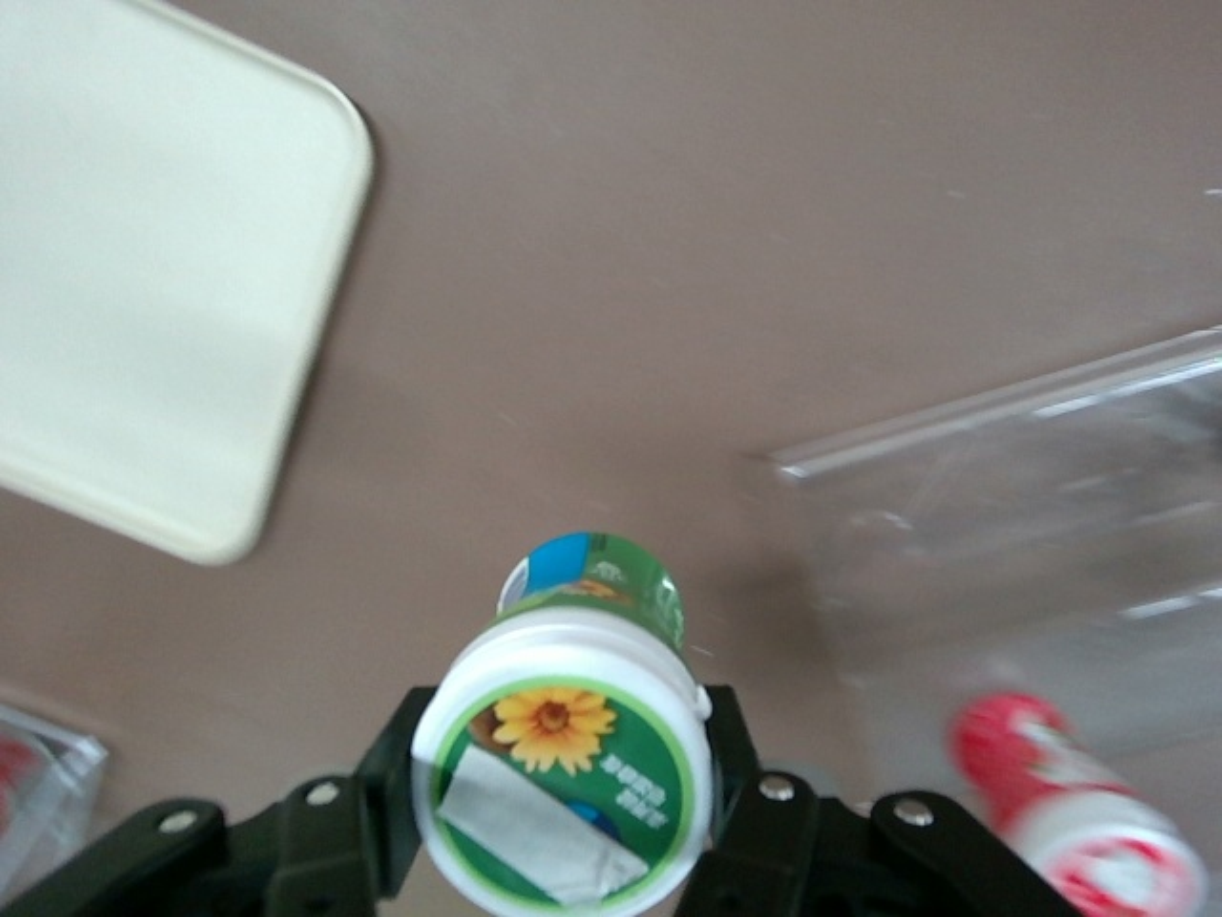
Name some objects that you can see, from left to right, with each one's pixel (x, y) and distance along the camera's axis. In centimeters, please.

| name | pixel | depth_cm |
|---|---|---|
| white plastic tray | [182, 199] | 37.1 |
| clear plastic bin | [1058, 537] | 40.2 |
| red and white bottle | [1075, 822] | 25.7 |

